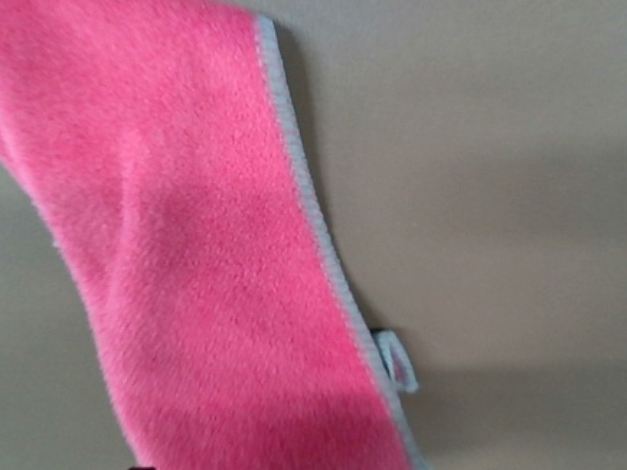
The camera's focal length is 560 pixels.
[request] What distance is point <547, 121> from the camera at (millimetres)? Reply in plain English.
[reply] 180 mm, roughly.
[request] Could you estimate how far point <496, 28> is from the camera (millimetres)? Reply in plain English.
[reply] Maybe 177 mm.
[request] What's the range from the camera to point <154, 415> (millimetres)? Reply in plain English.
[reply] I'd say 194 mm.
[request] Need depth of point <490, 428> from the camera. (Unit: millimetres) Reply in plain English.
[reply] It's 209 mm away.
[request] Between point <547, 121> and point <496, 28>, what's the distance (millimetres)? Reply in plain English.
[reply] It's about 34 mm.
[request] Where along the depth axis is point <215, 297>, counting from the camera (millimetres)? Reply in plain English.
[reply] About 197 mm from the camera.
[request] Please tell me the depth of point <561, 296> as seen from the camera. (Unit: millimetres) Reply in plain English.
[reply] It's roughly 191 mm from the lens.
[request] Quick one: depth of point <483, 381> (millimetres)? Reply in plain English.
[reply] It's roughly 205 mm from the lens.
